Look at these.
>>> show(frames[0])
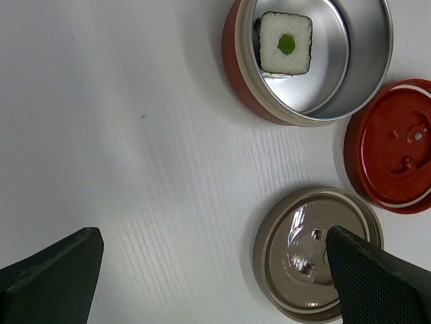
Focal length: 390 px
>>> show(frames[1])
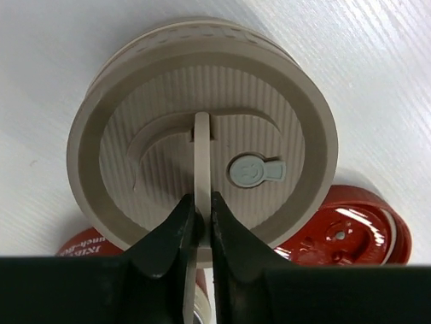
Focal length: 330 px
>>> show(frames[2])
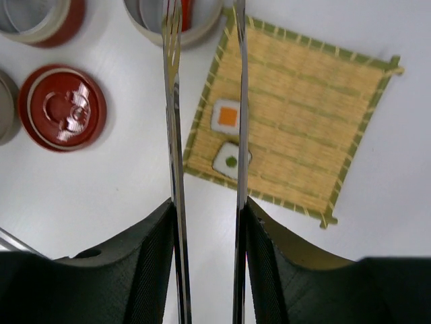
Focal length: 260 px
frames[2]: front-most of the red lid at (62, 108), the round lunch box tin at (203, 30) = the round lunch box tin
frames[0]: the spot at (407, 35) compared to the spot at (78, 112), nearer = the spot at (78, 112)
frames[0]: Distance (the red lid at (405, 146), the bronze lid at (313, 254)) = 12.9 cm
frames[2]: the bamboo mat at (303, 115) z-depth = 34.1 cm
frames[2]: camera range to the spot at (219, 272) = 38.5 cm
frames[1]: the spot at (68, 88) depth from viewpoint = 18.0 cm
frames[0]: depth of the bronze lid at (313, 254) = 32.8 cm
